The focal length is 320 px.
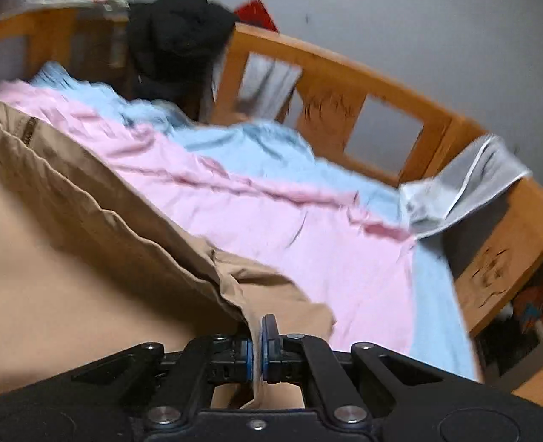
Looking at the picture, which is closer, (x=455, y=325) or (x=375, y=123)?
(x=455, y=325)

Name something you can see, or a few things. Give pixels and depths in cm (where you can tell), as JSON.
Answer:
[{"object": "tan jacket", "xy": [20, 229]}, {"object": "grey cloth", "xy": [462, 187], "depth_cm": 55.4}]

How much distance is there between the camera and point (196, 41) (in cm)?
87.0

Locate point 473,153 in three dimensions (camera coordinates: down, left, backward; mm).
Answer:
(-144, -412, -545)

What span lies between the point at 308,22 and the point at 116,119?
192.5cm

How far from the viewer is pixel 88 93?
2.100 feet

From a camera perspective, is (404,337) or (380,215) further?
(380,215)

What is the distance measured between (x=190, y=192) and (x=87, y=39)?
2.617ft

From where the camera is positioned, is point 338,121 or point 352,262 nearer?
point 352,262

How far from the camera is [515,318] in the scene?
2018mm

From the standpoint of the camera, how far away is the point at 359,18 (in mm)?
1856

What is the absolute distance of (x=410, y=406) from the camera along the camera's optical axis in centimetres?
5.3

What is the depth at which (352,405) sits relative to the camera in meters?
0.056

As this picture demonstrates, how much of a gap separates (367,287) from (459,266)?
26.3 centimetres

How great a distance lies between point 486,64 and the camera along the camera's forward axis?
1.771 meters

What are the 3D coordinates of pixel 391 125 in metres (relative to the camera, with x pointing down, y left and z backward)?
(-0.249, -0.309, -0.754)

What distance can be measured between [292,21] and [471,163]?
6.355ft

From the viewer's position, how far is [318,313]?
12.92 inches
